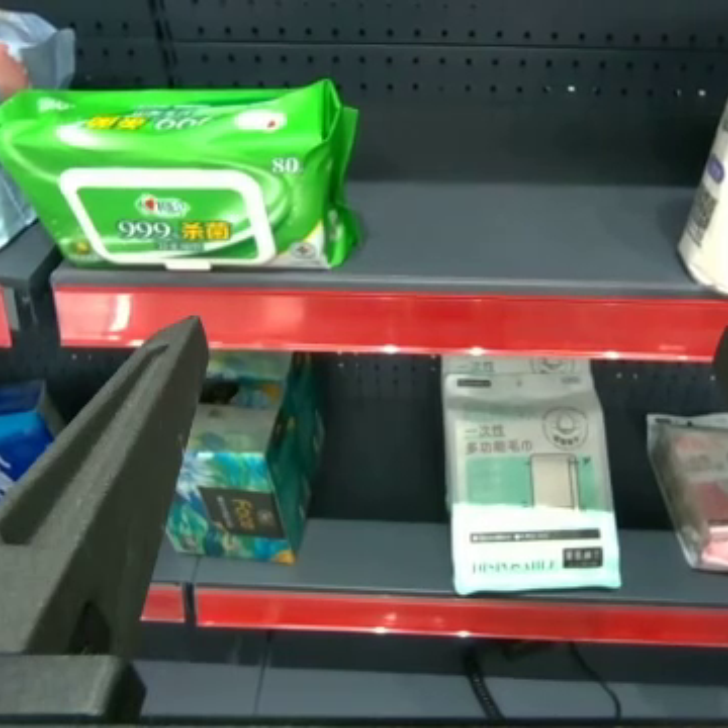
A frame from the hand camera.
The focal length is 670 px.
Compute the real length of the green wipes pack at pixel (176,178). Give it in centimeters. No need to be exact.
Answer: 18 cm.
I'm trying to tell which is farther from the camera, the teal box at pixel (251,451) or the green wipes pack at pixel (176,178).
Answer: The teal box.
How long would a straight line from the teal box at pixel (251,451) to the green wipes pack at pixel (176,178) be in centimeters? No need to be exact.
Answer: 28 cm.
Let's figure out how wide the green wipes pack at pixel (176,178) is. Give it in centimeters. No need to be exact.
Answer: 10 cm.
